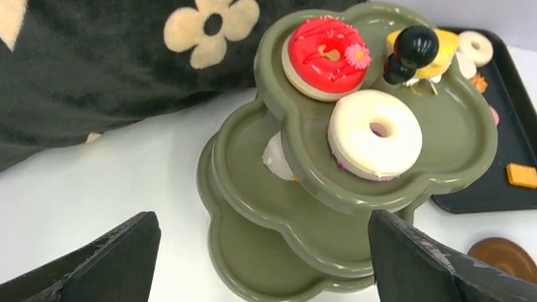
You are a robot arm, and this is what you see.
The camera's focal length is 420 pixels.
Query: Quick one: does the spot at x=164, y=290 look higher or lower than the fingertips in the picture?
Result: lower
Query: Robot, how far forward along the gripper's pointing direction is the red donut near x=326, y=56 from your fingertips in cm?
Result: roughly 19.8 centimetres
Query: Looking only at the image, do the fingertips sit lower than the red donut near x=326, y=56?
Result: yep
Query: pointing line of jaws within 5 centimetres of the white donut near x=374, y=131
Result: nope
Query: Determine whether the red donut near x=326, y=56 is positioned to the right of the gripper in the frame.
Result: yep
